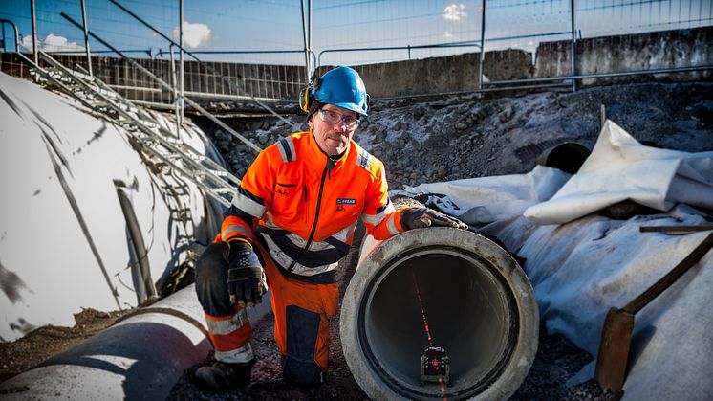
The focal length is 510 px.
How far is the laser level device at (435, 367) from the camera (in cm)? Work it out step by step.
Endpoints: (435, 345), (435, 383)
Real span ~ 19.5 cm
Span in the image = 383 - 345 = 38 px
Distance from the camera = focal length * real span / span in the image = 510 * 19.5 / 38 = 261.7 cm
